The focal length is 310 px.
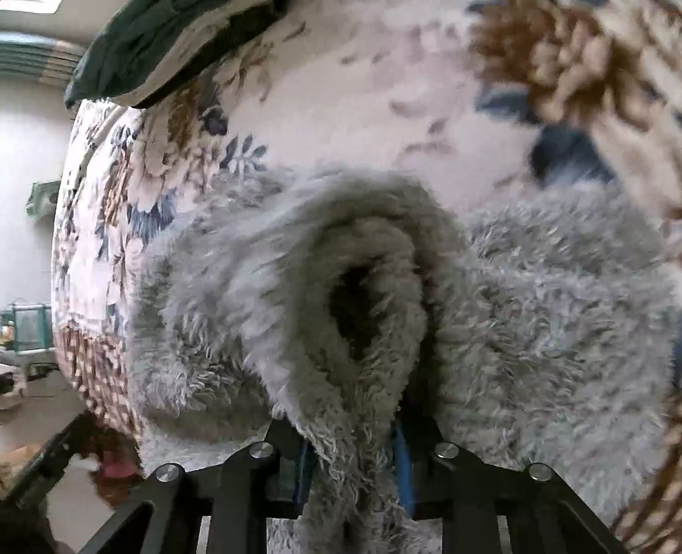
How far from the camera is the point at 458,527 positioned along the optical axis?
4.3cm

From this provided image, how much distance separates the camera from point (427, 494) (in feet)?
0.189

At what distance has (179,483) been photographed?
0.057 meters

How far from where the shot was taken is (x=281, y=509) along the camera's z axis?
0.190 ft

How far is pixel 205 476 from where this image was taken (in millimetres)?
63

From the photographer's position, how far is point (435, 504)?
0.056 meters

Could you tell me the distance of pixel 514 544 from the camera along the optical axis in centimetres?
4.3
